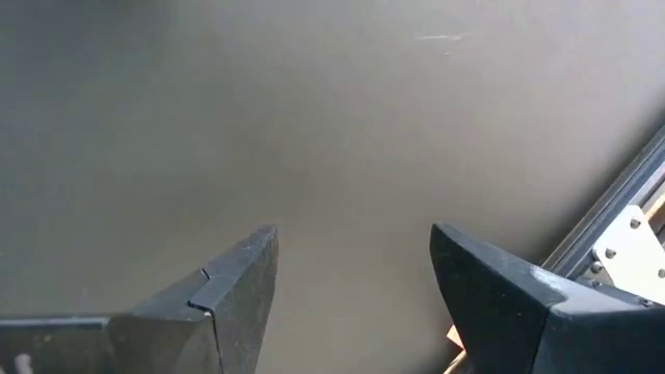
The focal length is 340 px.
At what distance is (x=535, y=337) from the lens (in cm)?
6.1

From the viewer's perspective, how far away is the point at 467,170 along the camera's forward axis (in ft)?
0.722

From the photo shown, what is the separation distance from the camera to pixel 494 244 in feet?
0.759

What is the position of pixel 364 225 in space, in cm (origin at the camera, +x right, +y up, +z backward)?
(2.0, -2.4, -20.3)

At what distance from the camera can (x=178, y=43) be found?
0.166 m

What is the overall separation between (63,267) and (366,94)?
0.587 ft

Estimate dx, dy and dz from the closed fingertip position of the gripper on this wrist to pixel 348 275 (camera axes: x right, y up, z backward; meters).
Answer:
(0.000, -0.036, -0.094)

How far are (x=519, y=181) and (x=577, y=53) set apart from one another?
102 millimetres

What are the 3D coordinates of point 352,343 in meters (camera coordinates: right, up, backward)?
(0.014, -0.098, -0.208)

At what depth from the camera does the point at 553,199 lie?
243 mm

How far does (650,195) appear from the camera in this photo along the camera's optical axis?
24.7 centimetres

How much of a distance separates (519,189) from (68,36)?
0.897 ft

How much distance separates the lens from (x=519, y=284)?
0.066m

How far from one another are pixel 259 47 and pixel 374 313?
0.169m

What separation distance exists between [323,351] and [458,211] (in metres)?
0.123

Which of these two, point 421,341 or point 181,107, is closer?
point 181,107

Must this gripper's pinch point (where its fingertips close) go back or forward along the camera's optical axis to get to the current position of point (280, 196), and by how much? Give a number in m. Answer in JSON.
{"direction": "forward", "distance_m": 0.078}

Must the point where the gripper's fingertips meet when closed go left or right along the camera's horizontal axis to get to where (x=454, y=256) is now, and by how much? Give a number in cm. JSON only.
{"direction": "right", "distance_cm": 2.2}

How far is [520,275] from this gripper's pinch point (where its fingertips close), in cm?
4.9

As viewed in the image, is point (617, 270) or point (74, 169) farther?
point (617, 270)

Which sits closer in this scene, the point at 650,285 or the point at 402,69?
the point at 402,69

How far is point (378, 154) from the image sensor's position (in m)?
0.202

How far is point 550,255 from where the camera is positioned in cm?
24.5

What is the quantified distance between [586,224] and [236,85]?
0.259 metres

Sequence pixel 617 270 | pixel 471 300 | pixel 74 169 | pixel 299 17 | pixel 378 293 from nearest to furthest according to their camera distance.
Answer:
pixel 471 300 < pixel 74 169 < pixel 299 17 < pixel 378 293 < pixel 617 270

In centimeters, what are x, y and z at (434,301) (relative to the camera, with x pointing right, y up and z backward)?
(6.9, -7.7, -22.2)

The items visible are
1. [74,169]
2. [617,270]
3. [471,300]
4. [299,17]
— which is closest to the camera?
[471,300]
